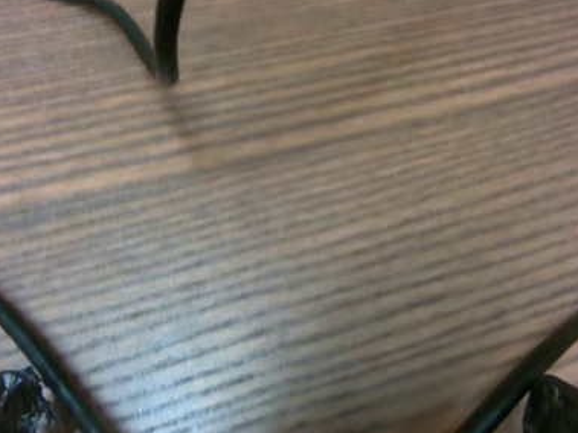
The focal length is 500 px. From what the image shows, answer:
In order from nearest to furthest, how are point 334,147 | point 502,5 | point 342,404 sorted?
point 342,404
point 334,147
point 502,5

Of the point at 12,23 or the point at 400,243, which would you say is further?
the point at 12,23

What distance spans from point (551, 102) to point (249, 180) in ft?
0.329

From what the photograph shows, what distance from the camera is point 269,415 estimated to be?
11.1 centimetres

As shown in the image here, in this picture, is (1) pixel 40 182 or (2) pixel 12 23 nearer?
(1) pixel 40 182

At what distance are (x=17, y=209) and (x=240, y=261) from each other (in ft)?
0.197

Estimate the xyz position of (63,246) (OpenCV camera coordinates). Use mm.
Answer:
(-57, 8, 125)

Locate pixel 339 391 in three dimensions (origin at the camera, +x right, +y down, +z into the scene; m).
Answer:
(0.012, 0.041, 0.115)

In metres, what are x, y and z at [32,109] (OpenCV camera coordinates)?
(-0.074, -0.031, 0.142)

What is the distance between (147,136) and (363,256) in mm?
69

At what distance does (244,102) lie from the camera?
0.148 metres

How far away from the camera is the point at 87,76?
0.486ft

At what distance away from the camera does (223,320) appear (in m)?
0.120

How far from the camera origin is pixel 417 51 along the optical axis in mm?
163

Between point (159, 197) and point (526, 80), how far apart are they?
12.2cm

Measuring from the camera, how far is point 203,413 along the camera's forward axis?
110mm

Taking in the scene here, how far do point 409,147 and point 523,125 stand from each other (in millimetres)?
38

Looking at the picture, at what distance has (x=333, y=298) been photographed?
124 millimetres

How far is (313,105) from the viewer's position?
15.0cm

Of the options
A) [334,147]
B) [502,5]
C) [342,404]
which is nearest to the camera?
[342,404]

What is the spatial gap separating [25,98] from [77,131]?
20 millimetres

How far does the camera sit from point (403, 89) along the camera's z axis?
15.5 cm

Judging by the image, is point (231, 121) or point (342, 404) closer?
point (342, 404)
